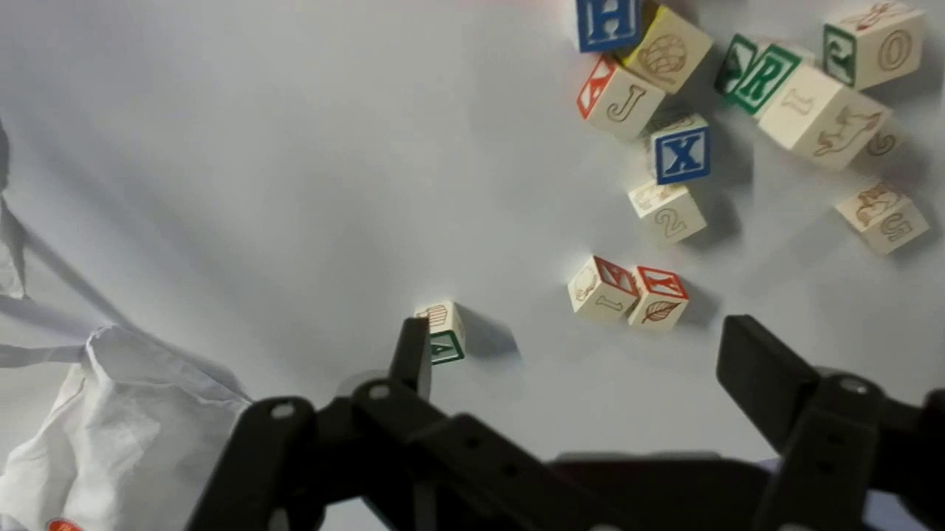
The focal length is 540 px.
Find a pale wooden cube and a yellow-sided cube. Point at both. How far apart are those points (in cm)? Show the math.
Pale wooden cube: pixel (618, 100), depth ≈ 26.8 cm
Yellow-sided cube: pixel (664, 60), depth ≈ 25.7 cm
Offset in the image plane ≈ 2.5 cm
Depth offset = 26.8 - 25.7 = 1.1 cm
Total distance = √(offset in the image plane² + depth offset²) = √(2.5² + 1.1²) = 2.7 cm
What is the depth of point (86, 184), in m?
0.330
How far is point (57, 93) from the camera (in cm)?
29.7
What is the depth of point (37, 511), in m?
0.449
